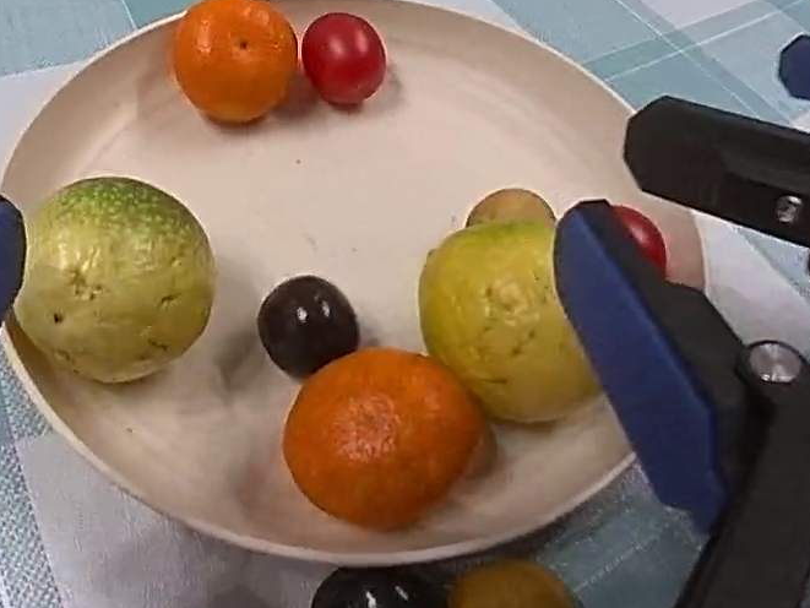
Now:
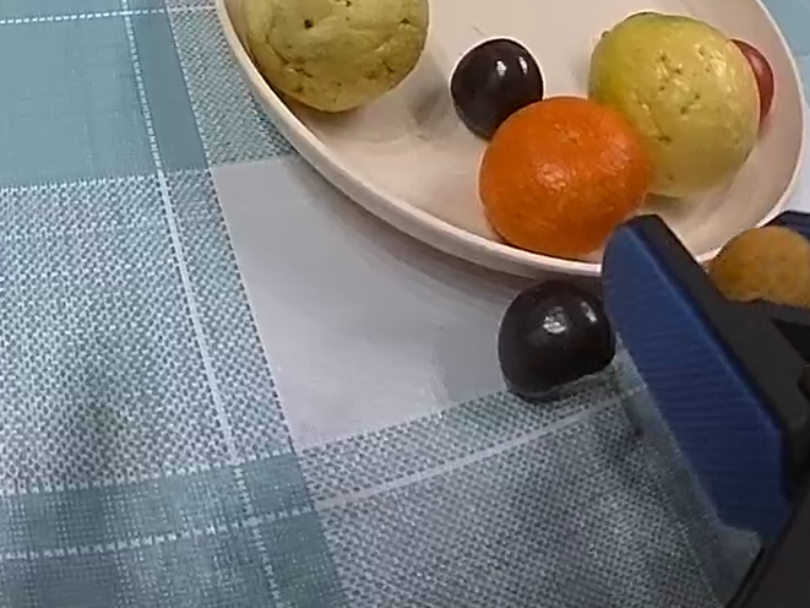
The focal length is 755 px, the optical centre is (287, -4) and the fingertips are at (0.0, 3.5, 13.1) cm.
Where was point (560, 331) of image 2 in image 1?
out of view
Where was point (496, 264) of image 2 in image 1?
[290, 556]
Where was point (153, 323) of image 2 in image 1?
out of view
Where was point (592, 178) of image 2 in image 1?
[392, 462]
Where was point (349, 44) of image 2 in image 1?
[106, 336]
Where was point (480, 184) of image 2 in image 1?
[284, 457]
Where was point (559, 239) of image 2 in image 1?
[366, 516]
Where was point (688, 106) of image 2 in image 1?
[521, 346]
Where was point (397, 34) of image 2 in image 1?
[161, 316]
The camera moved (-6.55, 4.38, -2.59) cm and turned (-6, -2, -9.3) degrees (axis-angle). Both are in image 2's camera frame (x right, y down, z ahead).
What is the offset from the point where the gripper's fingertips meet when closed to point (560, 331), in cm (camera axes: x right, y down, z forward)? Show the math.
In image 1: out of view, so can't triangulate
Depth by eye: about 16.2 cm
Right of the camera: about 6.7 cm
Down from the camera: about 8.2 cm
Offset = (right, down, depth) - fingertips = (6.7, 8.2, 16.2) - (0.0, 3.5, 13.1) = (6.7, 4.7, 3.1) cm
Between the fingers? no
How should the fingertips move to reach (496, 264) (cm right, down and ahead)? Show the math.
In image 1: (290, 556)
Lens distortion: too large to triangulate
Depth by eye: about 17.4 cm
Right of the camera: about 5.2 cm
Down from the camera: about 6.7 cm
Offset = (right, down, depth) - fingertips = (5.2, 6.7, 17.4) - (0.0, 3.5, 13.1) = (5.2, 3.2, 4.3) cm
Between the fingers? no
